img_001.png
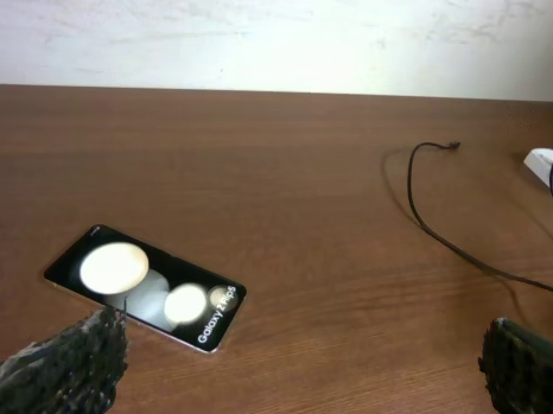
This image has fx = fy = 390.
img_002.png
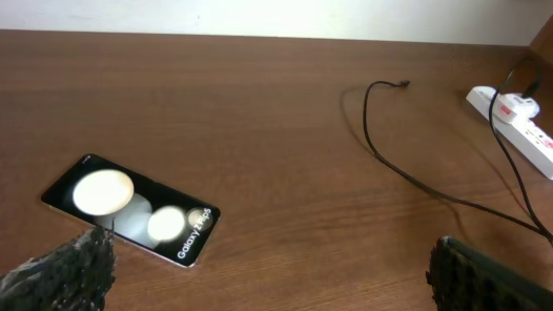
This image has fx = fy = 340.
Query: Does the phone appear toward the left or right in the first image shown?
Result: Left
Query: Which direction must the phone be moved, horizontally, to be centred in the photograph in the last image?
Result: Right
